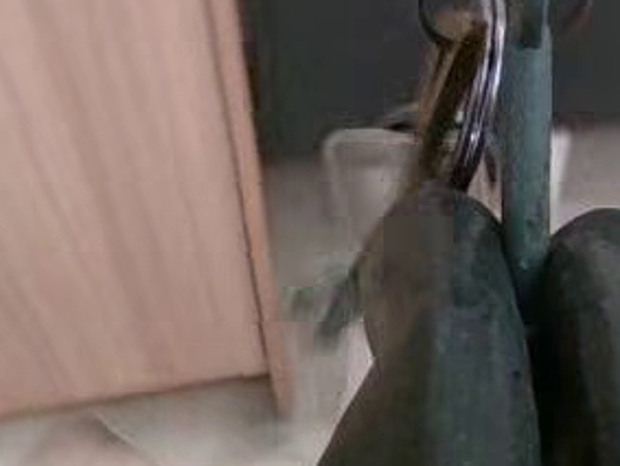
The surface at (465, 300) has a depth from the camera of 0.077 meters.
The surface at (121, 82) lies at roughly 0.625 meters from the camera.
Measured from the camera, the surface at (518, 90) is 0.097 meters away.
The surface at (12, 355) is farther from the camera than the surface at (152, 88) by 0.201 meters.
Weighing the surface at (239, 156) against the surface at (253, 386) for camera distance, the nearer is the surface at (239, 156).
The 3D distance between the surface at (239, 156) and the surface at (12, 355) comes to 0.298 meters.
